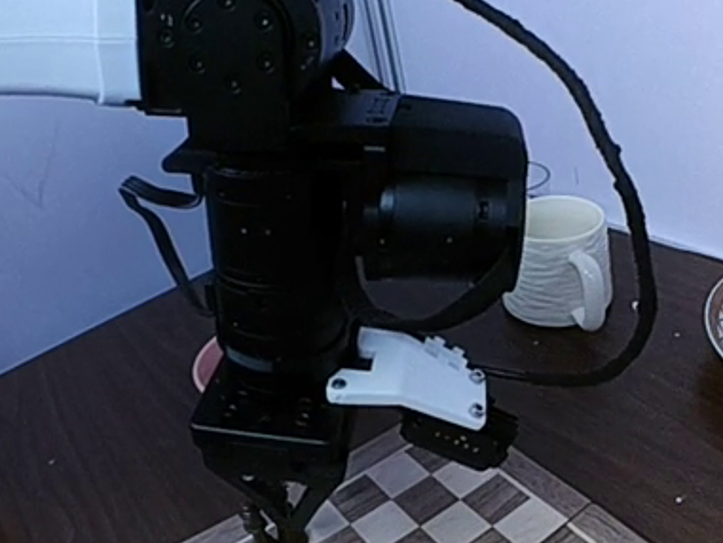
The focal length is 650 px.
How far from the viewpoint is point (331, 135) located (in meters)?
0.219

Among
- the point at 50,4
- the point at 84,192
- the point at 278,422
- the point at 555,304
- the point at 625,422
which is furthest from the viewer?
the point at 84,192

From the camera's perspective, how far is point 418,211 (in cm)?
22.5

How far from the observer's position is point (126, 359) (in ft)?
2.045

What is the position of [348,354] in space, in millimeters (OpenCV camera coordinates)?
(-6, 37, 290)

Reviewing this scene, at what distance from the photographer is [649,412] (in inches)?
16.94

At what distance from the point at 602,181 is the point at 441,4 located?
0.310 m

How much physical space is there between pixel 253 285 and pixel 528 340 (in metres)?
0.341

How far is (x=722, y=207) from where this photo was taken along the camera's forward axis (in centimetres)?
58.3

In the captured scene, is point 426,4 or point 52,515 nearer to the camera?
point 52,515

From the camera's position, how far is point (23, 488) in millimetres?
471

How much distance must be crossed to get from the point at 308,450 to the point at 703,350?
14.59 inches

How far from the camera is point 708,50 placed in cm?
52.5

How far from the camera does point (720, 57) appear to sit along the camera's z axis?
0.520m

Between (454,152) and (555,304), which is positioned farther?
(555,304)

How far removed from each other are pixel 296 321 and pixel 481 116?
10.9 cm

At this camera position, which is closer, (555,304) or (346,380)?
(346,380)

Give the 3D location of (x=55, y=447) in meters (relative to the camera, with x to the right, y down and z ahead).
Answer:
(-0.271, 0.157, 0.515)

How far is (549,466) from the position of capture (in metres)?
0.410

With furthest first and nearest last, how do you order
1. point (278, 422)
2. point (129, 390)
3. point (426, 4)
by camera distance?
point (426, 4)
point (129, 390)
point (278, 422)

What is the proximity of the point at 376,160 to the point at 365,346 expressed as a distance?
4.16 inches

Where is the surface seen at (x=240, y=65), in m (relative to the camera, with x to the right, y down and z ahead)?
(-0.039, -0.067, 0.200)

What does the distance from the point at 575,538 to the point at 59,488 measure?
39.3cm
